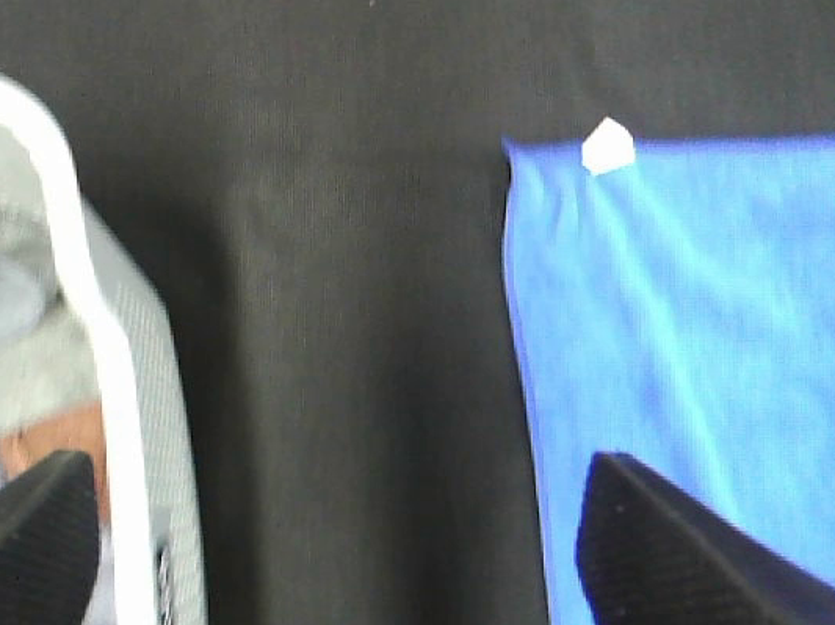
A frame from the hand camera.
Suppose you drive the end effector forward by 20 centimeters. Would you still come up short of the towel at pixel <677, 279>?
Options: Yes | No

Yes

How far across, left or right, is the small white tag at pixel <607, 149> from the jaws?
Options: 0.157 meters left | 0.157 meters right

0.157 meters right

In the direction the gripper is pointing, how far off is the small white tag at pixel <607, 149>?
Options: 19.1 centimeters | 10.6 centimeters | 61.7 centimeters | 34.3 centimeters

34.3 centimeters

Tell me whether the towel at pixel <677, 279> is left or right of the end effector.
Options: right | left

right

